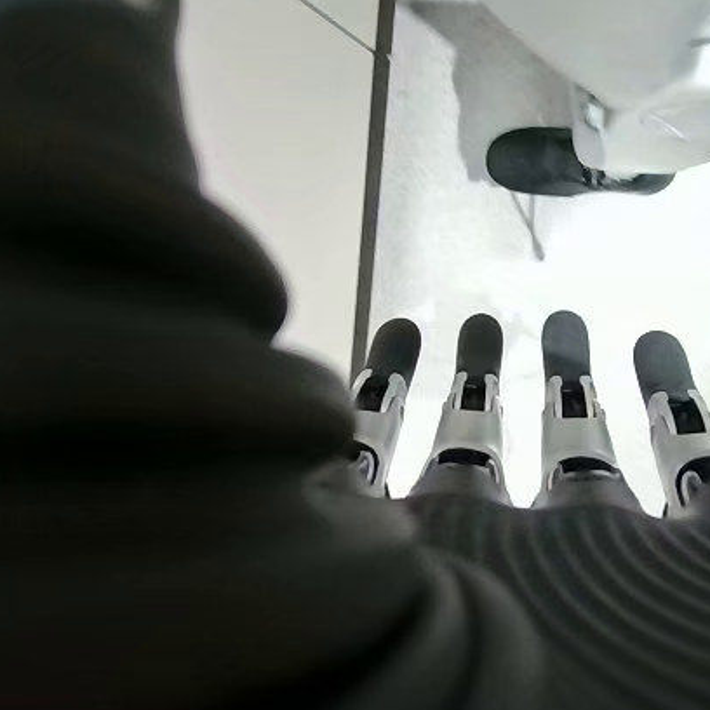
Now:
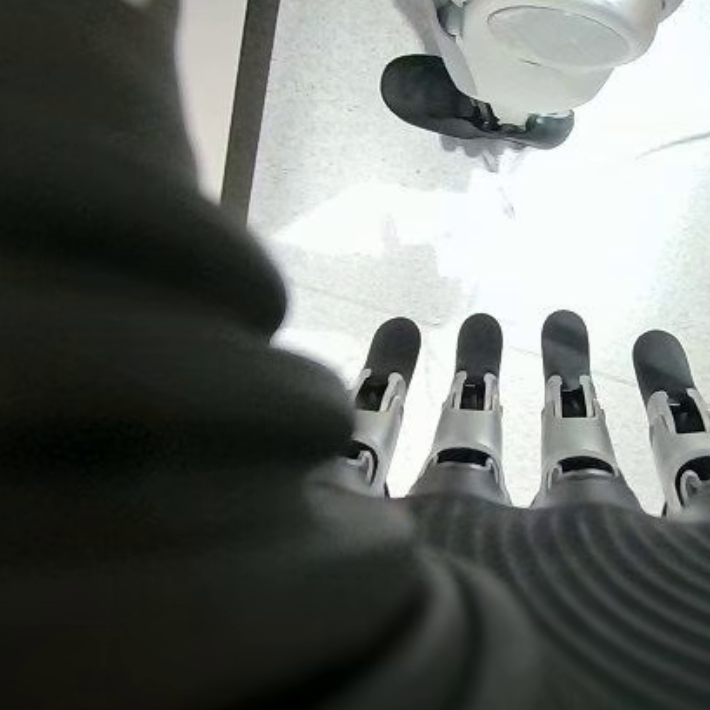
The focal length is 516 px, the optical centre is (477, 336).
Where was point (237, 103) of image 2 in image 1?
[361, 197]
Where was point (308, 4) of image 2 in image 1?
[412, 99]
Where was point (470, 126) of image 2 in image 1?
[577, 186]
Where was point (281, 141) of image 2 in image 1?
[396, 223]
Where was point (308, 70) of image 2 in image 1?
[416, 157]
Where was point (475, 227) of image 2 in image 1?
[585, 278]
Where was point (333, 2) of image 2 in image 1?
[434, 94]
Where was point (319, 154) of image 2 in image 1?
[430, 230]
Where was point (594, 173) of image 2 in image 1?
[702, 212]
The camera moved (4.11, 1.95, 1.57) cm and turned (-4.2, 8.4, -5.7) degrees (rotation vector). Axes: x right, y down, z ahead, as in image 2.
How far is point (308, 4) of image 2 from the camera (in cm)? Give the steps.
In image 1: (412, 99)
Lens distortion: small
Without the rotation = (412, 99) rotated by (4.2, -8.4, 5.7) degrees = (357, 35)
Parallax in x = 357 - 308 = 49 px
Pixels from centre = 357 - 477 = -120 px
Depth = (focal length · move right - pixels from centre · move ahead) / parallax = (516 · 4.11 - (-120) · 1.57) / 49 = (2120.76 - (-188.4)) / 49 = 2309.16 / 49 = 47.1 cm
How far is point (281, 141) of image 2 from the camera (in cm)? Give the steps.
In image 1: (396, 223)
Lens distortion: small
Without the rotation = (396, 223) rotated by (4.2, -8.4, 5.7) degrees = (328, 166)
Parallax in x = 328 - 281 = 47 px
Pixels from centre = 328 - 477 = -149 px
Depth = (focal length · move right - pixels from centre · move ahead) / parallax = (516 · 4.11 - (-149) · 1.57) / 47 = (2120.76 - (-233.93)) / 47 = 2354.69 / 47 = 50.1 cm
